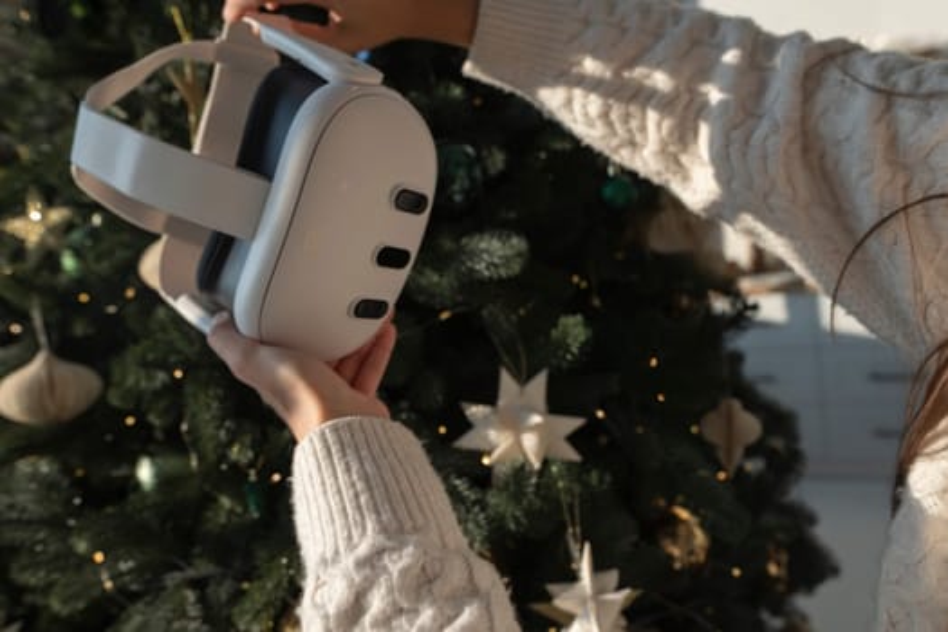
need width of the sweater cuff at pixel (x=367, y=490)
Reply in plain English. Around 9.3 centimeters, I'd say.
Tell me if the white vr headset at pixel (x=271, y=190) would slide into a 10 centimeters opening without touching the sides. No
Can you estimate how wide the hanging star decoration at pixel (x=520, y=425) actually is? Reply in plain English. I'd say 9.1 centimeters.
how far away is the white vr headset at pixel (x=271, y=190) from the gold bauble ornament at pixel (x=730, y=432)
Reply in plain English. Around 60.4 centimeters, point to point.
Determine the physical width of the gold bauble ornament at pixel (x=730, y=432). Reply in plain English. Just about 5.8 centimeters.
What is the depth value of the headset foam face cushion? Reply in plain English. Estimated at 86.2 centimeters.
